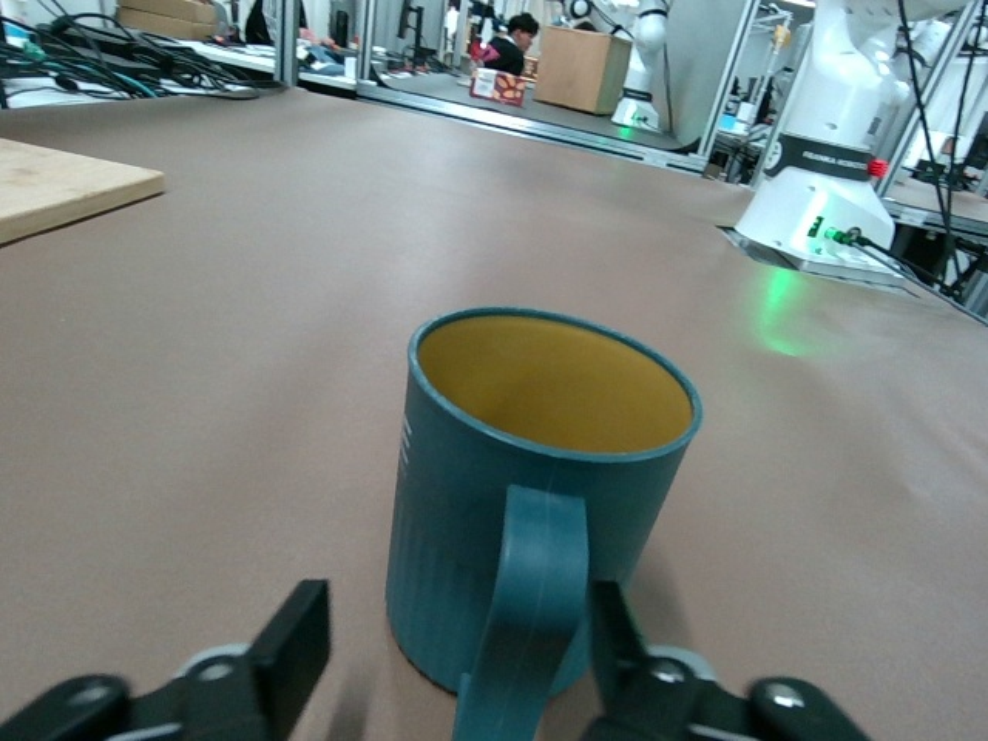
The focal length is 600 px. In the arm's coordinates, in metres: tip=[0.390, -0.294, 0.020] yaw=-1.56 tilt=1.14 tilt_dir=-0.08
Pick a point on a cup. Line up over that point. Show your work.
Cup: at (550, 428)
Going straight down, the gripper lands at: (461, 603)
Gap right in the image ≈ 0.024 m
Gap up in the image ≈ 0.056 m
Image right, in the arm's axes = (cos(yaw), sin(yaw)) = (cos(-1.56), sin(-1.56)) = (0.011, -1.000)
Image up, in the arm's axes = (-sin(yaw), cos(yaw)) = (1.000, 0.011)
Move = gap right × image right + gap up × image up = 0.024 × (0.011, -1.000) + 0.056 × (1.000, 0.011) = (0.056, -0.023) m
Target = tip + move = (0.390, -0.294) + (0.056, -0.023) = (0.446, -0.317) m
Distance to move = √(0.056² + (-0.023)²) = 0.061 m
Lined up before the move (within 0.02 m)? 0.061 ≥ 0.02, so no
